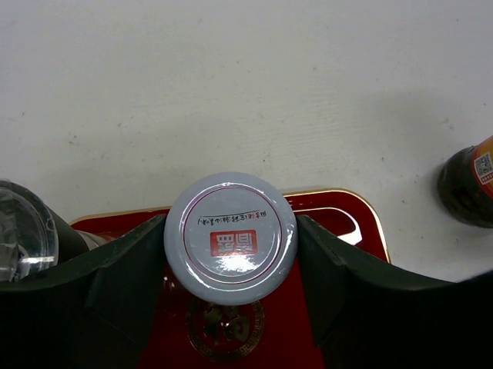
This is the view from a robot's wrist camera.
Teleop here, how wide is the grey-lidded jar so I can set the jaws? Measure in centimetres. Digits only.
=> 5.9
Checking: how far is the red tray from my camera right now? Measure in centimetres. Digits only.
=> 21.0
depth of the grey-lidded jar
Measure in centimetres. Digits only.
=> 13.2
Estimate, in the real 3D scene, the distance from the grey-lidded jar at (232,234) to the red tray at (264,334). Measure in centimetres. Digits only.
=> 11.5
